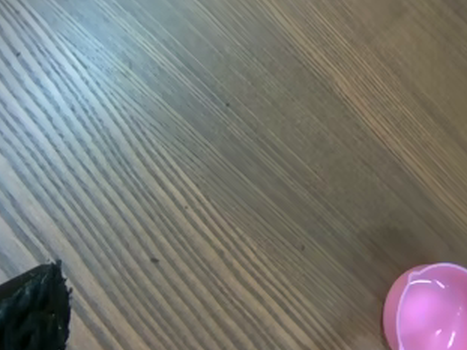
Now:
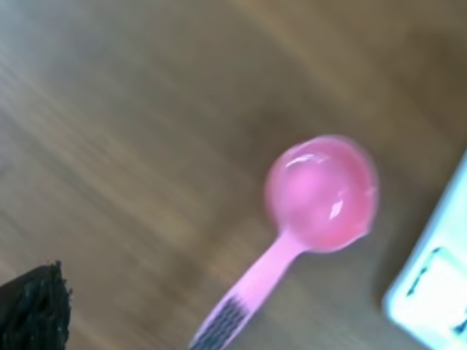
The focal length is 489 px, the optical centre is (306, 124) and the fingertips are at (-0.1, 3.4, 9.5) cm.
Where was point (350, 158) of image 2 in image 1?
out of view
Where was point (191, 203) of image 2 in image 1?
[312, 310]
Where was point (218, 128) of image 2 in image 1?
[342, 240]
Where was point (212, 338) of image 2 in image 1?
out of view
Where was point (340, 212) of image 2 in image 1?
[455, 342]
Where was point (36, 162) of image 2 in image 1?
[186, 255]
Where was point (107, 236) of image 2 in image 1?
[235, 333]
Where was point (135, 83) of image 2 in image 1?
[274, 192]
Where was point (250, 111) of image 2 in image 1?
[372, 227]
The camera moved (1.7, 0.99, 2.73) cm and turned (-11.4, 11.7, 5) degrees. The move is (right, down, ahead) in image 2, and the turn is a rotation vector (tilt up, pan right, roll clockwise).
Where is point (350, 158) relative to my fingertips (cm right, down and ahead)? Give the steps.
In image 1: out of view, so can't triangulate
Depth by eye: about 33.3 cm
Right of the camera = (x - centre x) * depth / focal length = (350 - 306) * 33.3 / 489 = 3.0 cm
Down from the camera = (y - centre y) * depth / focal length = (158 - 124) * 33.3 / 489 = 2.3 cm
From the fingertips = (right, down, depth) - fingertips = (3.0, 2.3, 33.3) - (-0.1, 3.4, 9.5) = (3.1, -1.1, 23.8) cm
Is that point where the fingertips would close? no
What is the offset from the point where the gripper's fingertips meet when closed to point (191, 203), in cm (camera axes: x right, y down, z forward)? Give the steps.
In image 1: (312, 310)
Lens distortion: small
Corrected for the turn = (312, 310) rotated by (11.4, -11.7, -5) degrees = (225, 210)
Parallax in x = 225 - 191 = 34 px
Pixels from centre = 225 - 306 = -81 px
Depth = (focal length * move right - pixels from centre * move ahead) / parallax = (489 * 1.7 - (-81) * 2.73) / 34 = (831.3 - (-221.13)) / 34 = 1052.43 / 34 = 31.0 cm
Right of the camera = (x - centre x) * depth / focal length = (191 - 306) * 31.0 / 489 = -7.3 cm
Down from the camera = (y - centre y) * depth / focal length = (203 - 124) * 31.0 / 489 = 5.0 cm
From the fingertips = (right, down, depth) - fingertips = (-7.3, 5.0, 31.0) - (-0.1, 3.4, 9.5) = (-7.2, 1.6, 21.5) cm
Is that point where the fingertips would close? no
